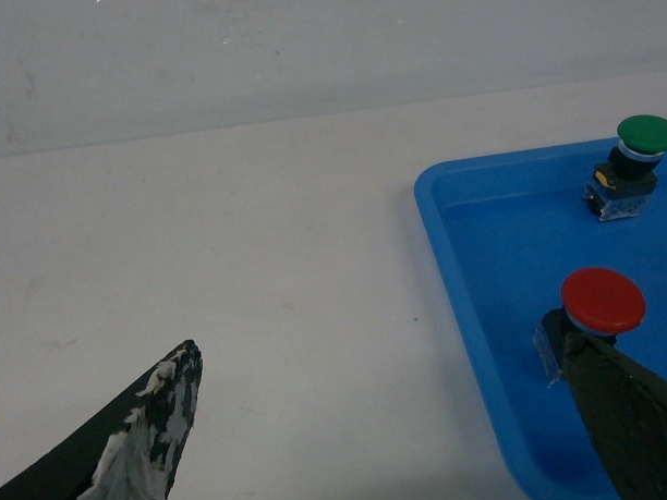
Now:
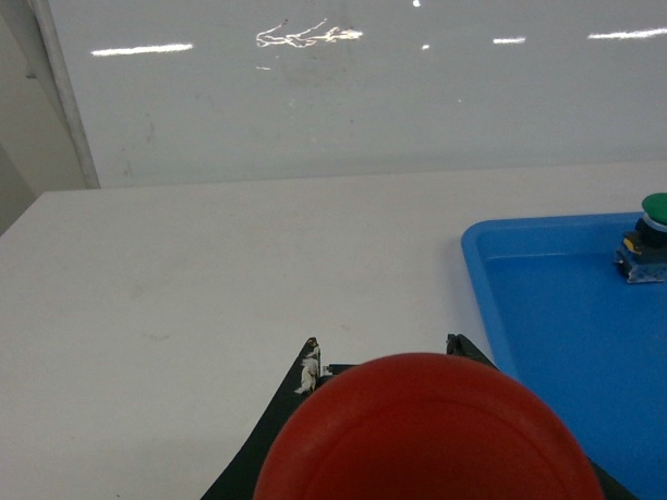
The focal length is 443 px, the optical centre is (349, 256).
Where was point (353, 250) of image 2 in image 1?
[291, 209]
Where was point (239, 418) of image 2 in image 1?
hidden
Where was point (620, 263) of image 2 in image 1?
[591, 198]
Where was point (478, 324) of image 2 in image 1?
[439, 285]
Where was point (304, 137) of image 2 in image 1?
[223, 78]
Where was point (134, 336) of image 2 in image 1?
[32, 344]
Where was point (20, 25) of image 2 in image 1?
out of view
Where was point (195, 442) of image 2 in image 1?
hidden
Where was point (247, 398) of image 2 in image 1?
hidden
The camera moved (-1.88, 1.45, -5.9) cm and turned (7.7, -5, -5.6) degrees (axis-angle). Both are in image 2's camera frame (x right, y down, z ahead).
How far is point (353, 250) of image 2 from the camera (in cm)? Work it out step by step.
Match in image 1: (291, 209)
Lens distortion: small
Without the rotation = (291, 209) rotated by (-7.7, 5, 5.6) degrees = (332, 265)
Disparity in x = 332 - 353 = -21 px
Pixels from centre = 332 - 349 = -17 px
Depth = (focal length * move right - pixels from centre * move ahead) / disparity = (443 * (-1.88) - (-17) * (-5.9)) / (-21) = (-832.84 - 100.3) / (-21) = -933.14 / (-21) = 44.4 cm
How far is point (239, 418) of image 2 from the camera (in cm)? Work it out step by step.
Match in image 1: hidden, so can't triangulate
Depth: about 31.4 cm
